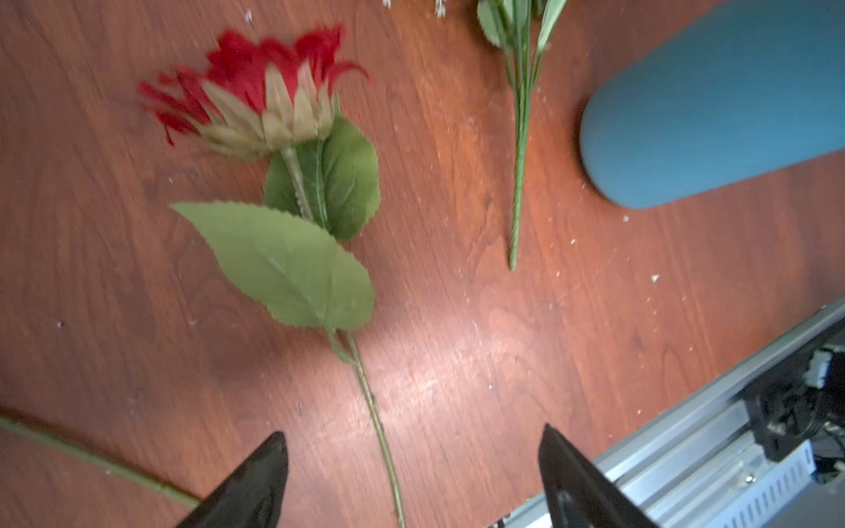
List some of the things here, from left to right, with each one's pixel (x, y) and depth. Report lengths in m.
1. red artificial flower: [252, 100], 0.117 m
2. green flower stem: [289, 155], 0.154 m
3. green flower stem: [527, 69], 0.192 m
4. blue vase: [752, 88], 0.139 m

